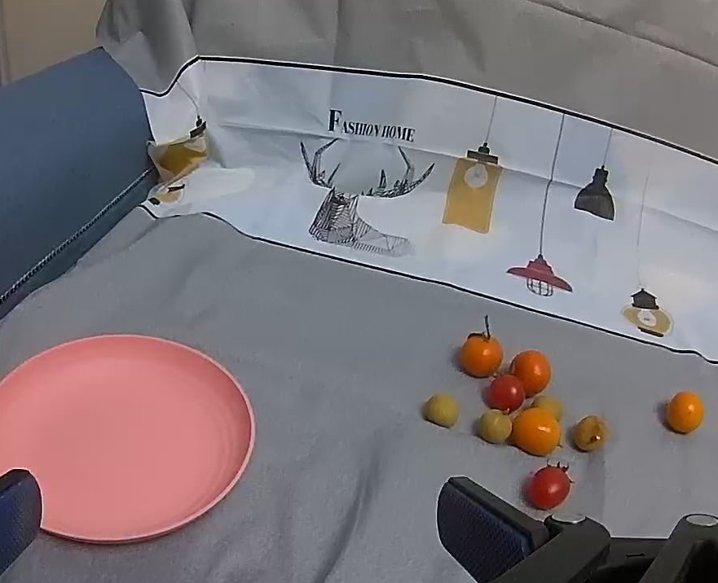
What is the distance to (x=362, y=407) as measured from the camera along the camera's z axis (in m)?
0.489

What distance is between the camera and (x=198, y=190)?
2.462 feet

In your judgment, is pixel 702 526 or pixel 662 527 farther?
pixel 662 527

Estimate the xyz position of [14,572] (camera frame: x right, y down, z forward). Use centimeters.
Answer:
(-20.6, 17.3, 30.1)

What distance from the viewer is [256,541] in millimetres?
366

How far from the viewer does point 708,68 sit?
688 mm

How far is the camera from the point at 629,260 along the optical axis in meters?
0.736

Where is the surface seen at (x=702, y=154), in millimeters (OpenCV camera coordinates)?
(478, -190, 727)

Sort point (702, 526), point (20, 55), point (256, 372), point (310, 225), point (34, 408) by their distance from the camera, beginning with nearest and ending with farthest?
1. point (702, 526)
2. point (34, 408)
3. point (256, 372)
4. point (310, 225)
5. point (20, 55)

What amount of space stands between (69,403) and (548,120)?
640mm

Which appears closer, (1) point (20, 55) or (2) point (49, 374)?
(2) point (49, 374)

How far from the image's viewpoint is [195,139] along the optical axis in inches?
29.50

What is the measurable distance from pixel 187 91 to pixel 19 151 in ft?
0.889

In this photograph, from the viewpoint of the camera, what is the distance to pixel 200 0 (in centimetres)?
72.3

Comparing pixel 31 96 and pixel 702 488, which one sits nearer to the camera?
pixel 702 488

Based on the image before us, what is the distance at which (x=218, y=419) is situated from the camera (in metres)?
0.437

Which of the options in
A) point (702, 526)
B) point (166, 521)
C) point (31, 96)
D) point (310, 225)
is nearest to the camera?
point (702, 526)

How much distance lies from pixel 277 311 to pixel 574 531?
0.504 m

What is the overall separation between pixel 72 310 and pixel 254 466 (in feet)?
0.765

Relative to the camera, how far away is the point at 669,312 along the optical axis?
2.221 ft

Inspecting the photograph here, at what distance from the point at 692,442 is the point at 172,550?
0.466 m

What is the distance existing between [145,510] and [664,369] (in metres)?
0.526

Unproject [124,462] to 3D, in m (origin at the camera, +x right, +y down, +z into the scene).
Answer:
(-0.161, 0.119, 0.390)
